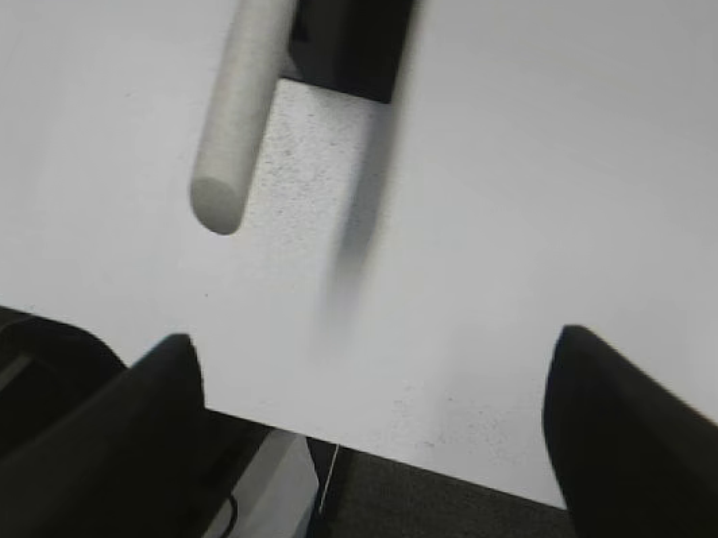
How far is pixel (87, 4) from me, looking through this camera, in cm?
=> 36.8 cm
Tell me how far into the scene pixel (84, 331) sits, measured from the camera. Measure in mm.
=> 372 mm
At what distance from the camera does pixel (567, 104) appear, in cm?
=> 35.4 cm
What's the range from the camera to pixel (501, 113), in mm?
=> 356 mm
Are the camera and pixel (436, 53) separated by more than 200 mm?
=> yes
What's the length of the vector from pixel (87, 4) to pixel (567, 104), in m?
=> 0.268 m
